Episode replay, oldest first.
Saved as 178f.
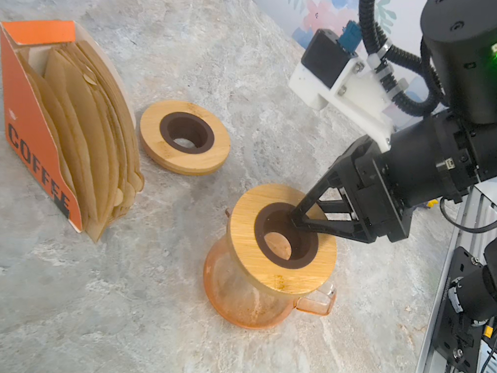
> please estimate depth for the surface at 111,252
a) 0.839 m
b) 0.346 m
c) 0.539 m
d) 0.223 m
b
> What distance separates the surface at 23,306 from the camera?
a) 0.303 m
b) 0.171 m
a
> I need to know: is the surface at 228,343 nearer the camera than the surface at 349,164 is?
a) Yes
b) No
b
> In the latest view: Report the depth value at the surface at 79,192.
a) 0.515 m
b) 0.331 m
b
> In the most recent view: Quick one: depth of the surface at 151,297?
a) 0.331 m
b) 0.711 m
a
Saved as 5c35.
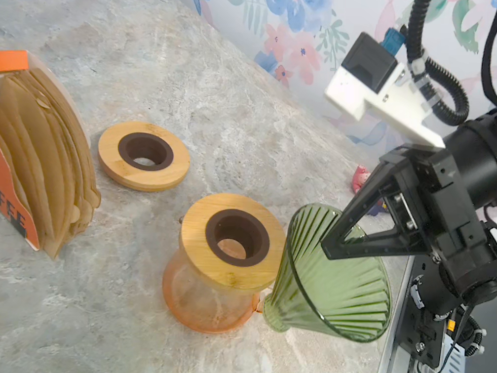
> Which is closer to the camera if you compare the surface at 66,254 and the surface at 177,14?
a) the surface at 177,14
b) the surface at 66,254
b
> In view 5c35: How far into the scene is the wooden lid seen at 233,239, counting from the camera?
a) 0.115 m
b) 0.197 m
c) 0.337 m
c
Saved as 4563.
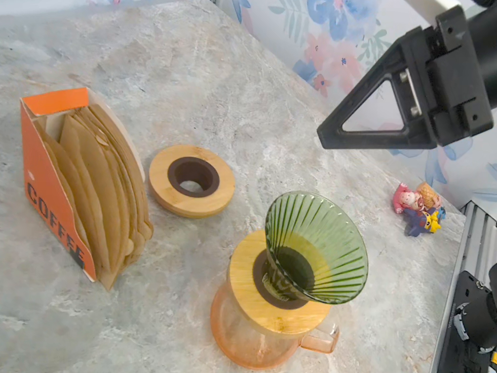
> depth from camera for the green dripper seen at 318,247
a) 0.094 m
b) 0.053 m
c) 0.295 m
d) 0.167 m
c
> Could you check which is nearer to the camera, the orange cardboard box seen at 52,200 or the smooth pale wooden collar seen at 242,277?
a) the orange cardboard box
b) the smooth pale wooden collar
b
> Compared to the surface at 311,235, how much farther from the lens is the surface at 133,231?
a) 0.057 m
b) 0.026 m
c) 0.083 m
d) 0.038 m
a
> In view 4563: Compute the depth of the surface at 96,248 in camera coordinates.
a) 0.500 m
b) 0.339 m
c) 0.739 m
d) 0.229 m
b
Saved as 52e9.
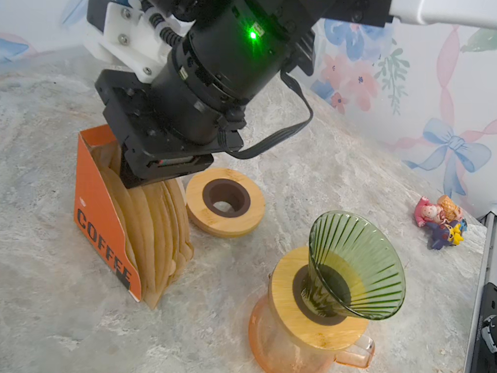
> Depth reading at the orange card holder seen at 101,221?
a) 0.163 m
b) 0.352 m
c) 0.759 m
b
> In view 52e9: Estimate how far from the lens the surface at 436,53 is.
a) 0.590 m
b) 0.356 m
a
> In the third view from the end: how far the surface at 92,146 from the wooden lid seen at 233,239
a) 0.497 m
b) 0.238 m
b
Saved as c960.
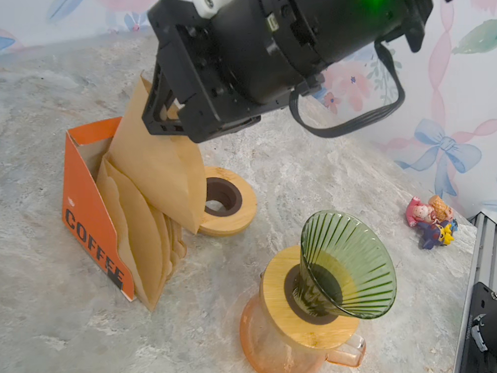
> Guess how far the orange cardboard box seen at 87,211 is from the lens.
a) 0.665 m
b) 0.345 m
b
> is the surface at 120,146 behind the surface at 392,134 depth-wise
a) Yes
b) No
b
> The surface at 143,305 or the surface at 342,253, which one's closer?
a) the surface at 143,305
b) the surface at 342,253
b
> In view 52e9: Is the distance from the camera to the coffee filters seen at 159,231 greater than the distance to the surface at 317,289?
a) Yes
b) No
a
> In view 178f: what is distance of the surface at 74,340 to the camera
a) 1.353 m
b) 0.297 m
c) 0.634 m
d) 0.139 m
b
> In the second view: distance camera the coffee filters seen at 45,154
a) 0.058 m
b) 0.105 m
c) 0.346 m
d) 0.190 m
c
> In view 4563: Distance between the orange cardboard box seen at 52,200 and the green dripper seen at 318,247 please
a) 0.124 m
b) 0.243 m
b
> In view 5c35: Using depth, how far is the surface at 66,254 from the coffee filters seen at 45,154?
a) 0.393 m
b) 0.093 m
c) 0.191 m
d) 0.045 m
b
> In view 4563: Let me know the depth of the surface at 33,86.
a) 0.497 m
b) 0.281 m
a
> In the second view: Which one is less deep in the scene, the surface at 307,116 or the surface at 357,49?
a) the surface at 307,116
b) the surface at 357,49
b
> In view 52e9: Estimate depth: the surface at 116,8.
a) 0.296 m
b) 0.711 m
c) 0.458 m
a
